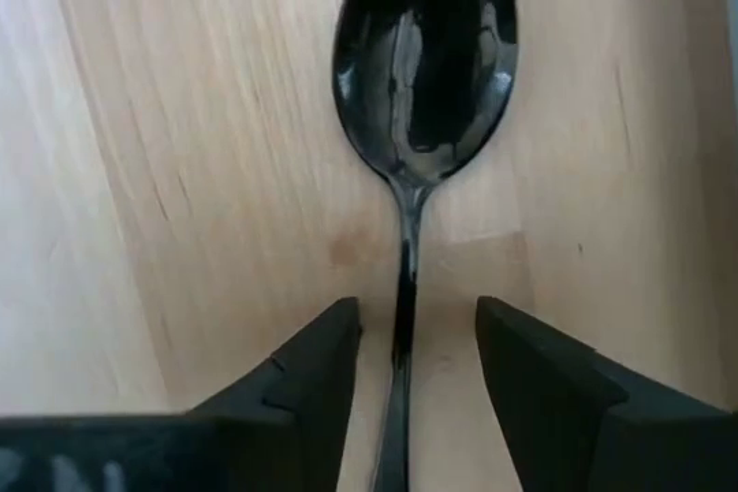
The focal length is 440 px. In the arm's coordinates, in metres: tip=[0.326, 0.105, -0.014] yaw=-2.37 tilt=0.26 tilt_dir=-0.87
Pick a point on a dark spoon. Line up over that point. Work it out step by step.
Dark spoon: at (421, 82)
Spot straight below the gripper: (426, 322)
Gap right in the picture ≈ -0.004 m
Gap up in the picture ≈ 0.054 m
Picture right, in the arm's axes = (cos(yaw), sin(yaw)) = (cos(-2.37), sin(-2.37)) = (-0.717, -0.697)
Picture up, in the arm's axes = (-sin(yaw), cos(yaw)) = (0.697, -0.717)
Move = gap right × picture right + gap up × picture up = -0.004 × (-0.717, -0.697) + 0.054 × (0.697, -0.717) = (0.041, -0.036) m
Goal = tip + move = (0.326, 0.105) + (0.041, -0.036) = (0.367, 0.069) m
Length of the move = √(0.041² + (-0.036)²) = 0.055 m
Lined up to begin with (within 0.02 m)? 0.055 ≥ 0.02, so no
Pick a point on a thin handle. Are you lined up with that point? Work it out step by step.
Thin handle: at (403, 315)
Spot straight below the gripper: (426, 322)
Gap right in the picture ≈ -0.006 m
Gap up in the picture ≈ 0.003 m
Picture right, in the arm's axes = (cos(yaw), sin(yaw)) = (cos(-2.37), sin(-2.37)) = (-0.717, -0.697)
Picture up, in the arm's axes = (-sin(yaw), cos(yaw)) = (0.697, -0.717)
Move = gap right × picture right + gap up × picture up = -0.006 × (-0.717, -0.697) + 0.003 × (0.697, -0.717) = (0.006, 0.002) m
Goal = tip + move = (0.326, 0.105) + (0.006, 0.002) = (0.332, 0.107) m
Length of the move = √(0.006² + 0.002²) = 0.006 m
Lined up (within 0.02 m)? 0.006 < 0.02, so yes
